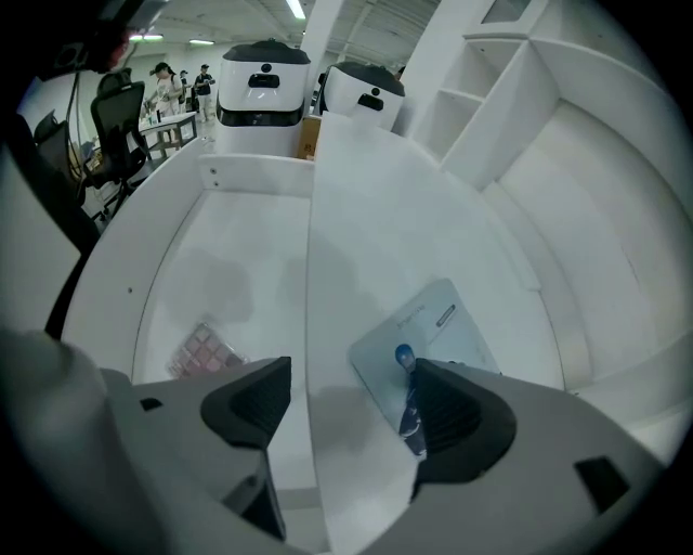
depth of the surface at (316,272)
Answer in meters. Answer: It's 0.110 m away.
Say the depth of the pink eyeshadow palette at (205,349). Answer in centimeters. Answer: The depth is 14.7 cm.
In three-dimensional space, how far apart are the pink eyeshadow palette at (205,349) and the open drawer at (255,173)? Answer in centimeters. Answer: Estimated: 32.3 cm.
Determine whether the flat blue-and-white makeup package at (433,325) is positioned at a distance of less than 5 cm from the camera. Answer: No
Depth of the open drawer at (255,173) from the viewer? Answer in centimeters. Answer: I'd estimate 27.2 cm.
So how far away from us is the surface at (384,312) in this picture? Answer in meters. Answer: Depth: 0.110 m.
